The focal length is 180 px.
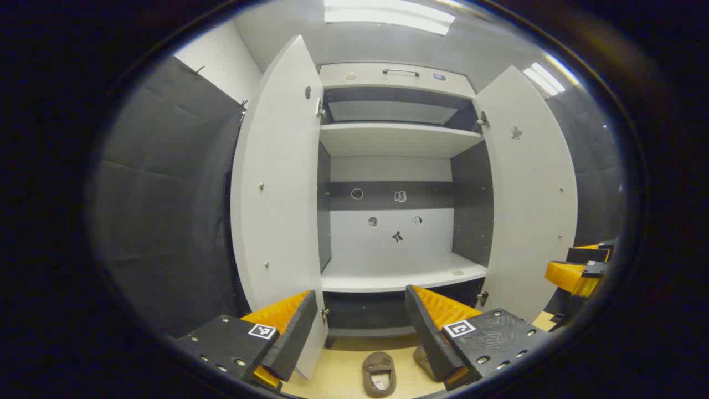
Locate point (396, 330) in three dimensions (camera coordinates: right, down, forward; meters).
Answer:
(0.126, 0.446, 0.393)

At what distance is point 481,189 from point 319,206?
0.52 m

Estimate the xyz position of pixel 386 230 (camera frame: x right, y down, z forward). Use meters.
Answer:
(0.118, 0.126, 0.650)

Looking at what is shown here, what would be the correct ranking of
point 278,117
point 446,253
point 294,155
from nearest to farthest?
point 278,117, point 294,155, point 446,253

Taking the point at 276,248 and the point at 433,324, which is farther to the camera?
the point at 276,248

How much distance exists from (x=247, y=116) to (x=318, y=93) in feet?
1.11

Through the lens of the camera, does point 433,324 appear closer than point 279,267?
Yes

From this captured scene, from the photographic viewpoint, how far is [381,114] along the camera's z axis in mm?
657

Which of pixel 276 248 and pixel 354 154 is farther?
pixel 354 154

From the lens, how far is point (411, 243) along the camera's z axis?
0.65 m

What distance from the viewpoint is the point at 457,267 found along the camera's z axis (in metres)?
0.46

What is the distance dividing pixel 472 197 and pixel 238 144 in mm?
655

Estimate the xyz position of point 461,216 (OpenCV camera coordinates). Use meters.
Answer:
(0.408, 0.067, 0.588)

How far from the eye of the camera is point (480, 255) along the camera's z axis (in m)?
0.44

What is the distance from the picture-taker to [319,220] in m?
0.50

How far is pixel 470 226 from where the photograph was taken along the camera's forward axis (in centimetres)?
52.6

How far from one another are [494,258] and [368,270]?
15.58 inches

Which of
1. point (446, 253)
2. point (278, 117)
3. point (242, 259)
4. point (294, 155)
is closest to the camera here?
point (242, 259)

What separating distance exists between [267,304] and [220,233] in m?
1.07

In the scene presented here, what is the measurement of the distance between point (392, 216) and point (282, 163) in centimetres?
50.2

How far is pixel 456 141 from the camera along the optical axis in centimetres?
50.0

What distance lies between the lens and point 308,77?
298 millimetres

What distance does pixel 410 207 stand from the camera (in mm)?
657
